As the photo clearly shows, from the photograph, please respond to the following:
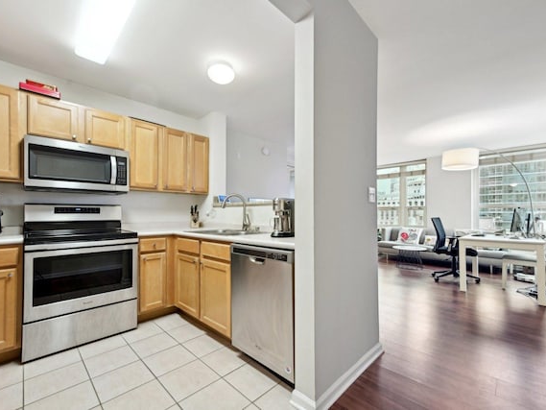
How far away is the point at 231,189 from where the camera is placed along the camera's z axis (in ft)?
13.7

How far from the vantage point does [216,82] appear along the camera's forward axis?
245cm

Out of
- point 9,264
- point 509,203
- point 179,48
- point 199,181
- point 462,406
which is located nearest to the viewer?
point 462,406

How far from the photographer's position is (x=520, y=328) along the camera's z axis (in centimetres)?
241

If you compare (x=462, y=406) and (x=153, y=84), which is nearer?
(x=462, y=406)

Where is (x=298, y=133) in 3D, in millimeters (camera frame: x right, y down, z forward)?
(139, -388, 1416)

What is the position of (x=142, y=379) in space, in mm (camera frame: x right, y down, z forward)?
(-818, 1092, 1585)

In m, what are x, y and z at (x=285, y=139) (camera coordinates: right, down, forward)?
(0.23, -1.23, 4.88)

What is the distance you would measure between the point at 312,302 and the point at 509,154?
6.42m

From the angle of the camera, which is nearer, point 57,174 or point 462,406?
point 462,406

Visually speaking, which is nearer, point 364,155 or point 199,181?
point 364,155

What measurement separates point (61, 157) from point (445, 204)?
22.7ft

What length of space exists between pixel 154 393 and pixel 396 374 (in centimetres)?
149

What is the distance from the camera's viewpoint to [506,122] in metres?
3.93

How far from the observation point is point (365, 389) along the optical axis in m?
1.55

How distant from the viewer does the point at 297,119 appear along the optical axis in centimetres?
142

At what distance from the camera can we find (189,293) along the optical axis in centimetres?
235

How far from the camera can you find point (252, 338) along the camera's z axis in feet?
5.64

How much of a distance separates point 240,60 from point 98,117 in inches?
58.3

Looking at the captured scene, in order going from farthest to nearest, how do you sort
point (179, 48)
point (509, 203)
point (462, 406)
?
point (509, 203)
point (179, 48)
point (462, 406)

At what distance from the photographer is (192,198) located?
3508mm

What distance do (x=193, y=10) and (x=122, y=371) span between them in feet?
8.05

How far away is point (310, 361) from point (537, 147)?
256 inches
